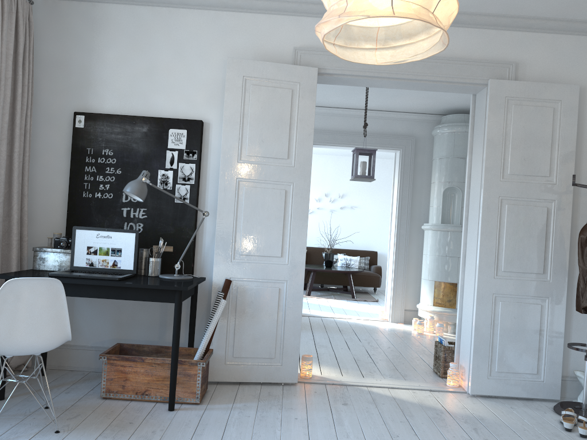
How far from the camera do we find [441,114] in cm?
677

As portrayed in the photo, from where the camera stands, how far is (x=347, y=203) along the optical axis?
10.8m

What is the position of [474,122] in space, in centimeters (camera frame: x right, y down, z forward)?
(146, -86, 410)

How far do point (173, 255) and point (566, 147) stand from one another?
118 inches

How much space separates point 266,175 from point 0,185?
178cm

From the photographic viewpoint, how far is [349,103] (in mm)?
6524

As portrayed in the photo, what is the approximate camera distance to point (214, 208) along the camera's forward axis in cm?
381

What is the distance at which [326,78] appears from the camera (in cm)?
389

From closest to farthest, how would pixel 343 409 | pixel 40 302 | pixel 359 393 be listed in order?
pixel 40 302 < pixel 343 409 < pixel 359 393

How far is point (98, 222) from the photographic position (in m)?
3.74

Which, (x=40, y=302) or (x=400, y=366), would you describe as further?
(x=400, y=366)

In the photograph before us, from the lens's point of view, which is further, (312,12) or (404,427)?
(312,12)

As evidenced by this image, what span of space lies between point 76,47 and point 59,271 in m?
1.72

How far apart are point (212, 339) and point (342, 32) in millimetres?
2602

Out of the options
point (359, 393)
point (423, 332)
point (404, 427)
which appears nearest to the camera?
point (404, 427)

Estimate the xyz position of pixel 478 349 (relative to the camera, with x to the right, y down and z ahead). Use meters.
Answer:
(1.36, 0.89, 3.73)

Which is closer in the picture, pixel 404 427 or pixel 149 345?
pixel 404 427

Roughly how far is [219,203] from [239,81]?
35.0 inches

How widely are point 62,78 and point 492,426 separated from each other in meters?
3.84

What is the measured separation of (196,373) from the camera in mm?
3202

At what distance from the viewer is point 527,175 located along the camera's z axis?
3.75 m

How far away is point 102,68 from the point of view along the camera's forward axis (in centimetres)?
381

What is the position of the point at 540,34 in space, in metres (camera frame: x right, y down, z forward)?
(1.87, -1.47, 3.83)
